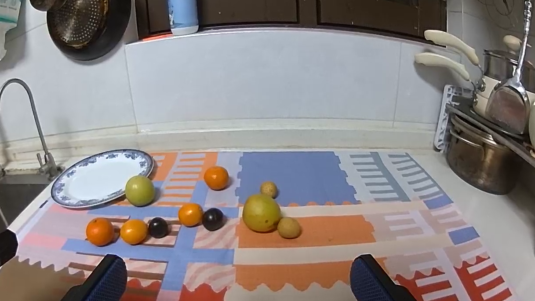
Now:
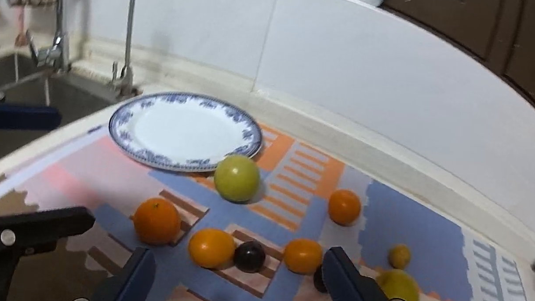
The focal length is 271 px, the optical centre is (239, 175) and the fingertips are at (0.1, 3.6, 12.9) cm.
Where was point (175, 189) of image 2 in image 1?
[106, 214]
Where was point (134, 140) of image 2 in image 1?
[71, 198]
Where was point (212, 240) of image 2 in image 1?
[131, 226]
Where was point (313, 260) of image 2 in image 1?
[197, 213]
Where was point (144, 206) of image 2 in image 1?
[89, 225]
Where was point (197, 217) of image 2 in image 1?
[123, 222]
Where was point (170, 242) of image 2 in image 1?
[112, 241]
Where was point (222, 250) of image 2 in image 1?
[140, 229]
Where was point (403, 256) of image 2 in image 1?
[267, 188]
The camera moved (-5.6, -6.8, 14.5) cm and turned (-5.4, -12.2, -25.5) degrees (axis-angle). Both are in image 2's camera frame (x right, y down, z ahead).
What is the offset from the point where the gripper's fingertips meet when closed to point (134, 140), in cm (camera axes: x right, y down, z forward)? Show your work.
In image 1: (71, 198)
Lens distortion: too large to triangulate
Depth by eye ≈ 32.6 cm
Right of the camera ≈ -13.4 cm
Down from the camera ≈ -4.4 cm
From the fingertips = (right, down, depth) − fingertips = (-13.4, -4.4, 32.6) − (0.1, 3.6, 12.9) = (-13.5, -8.0, 19.7) cm
Between the fingers? no
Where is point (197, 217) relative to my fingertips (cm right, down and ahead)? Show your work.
In image 1: (123, 222)
Lens distortion: small
Corrected for the turn = (123, 222) rotated by (5.4, 12.2, 25.5) degrees = (182, 156)
Parallax in y = 156 − 217 = -61 px
Pixels from centre = 156 − 175 = -19 px
Depth = (focal length × move down − pixels from centre × move ahead) / parallax = (271 × (-6.8) − (-19) × 14.5) / (-61) = (-1842.8 − (-275.5)) / (-61) = -1567.3 / (-61) = 25.7 cm
Right of the camera = (x − centre x) × depth / focal length = (197 − 239) × 25.7 / 271 = -4.0 cm
Down from the camera = (y − centre y) × depth / focal length = (217 − 175) × 25.7 / 271 = 4.0 cm
From the fingertips = (right, down, depth) − fingertips = (-4.0, 4.0, 25.7) − (0.1, 3.6, 12.9) = (-4.1, 0.4, 12.8) cm
Between the fingers? no
